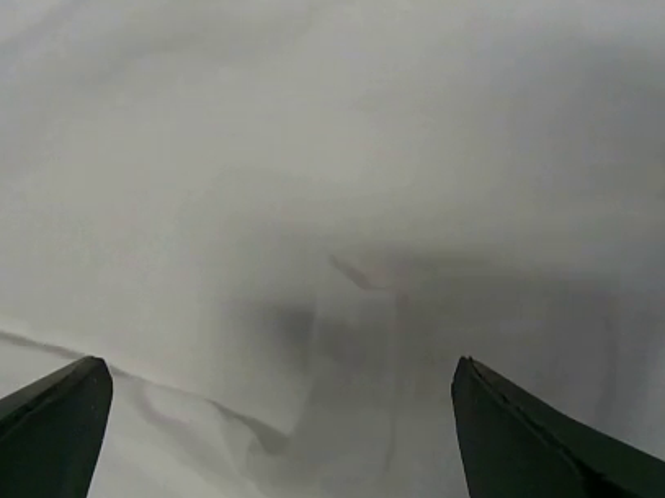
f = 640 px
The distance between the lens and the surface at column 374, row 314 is 189 mm.
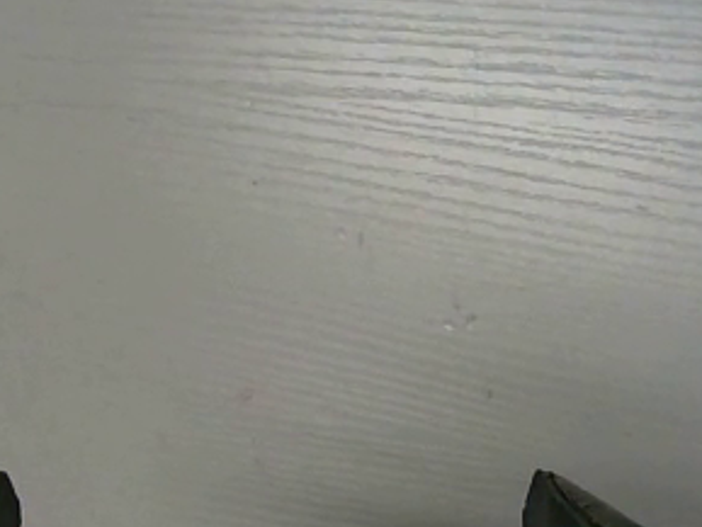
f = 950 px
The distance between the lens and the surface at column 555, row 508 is 134 mm.
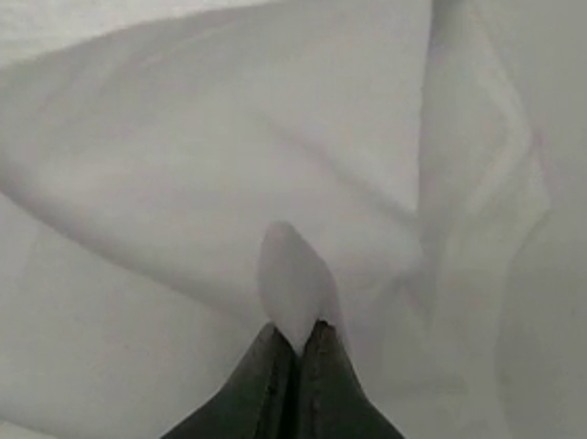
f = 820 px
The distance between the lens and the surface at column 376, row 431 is 93 mm.
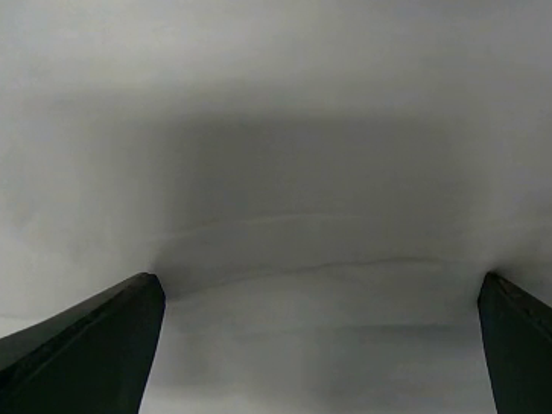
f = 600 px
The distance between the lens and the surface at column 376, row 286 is 147 mm.
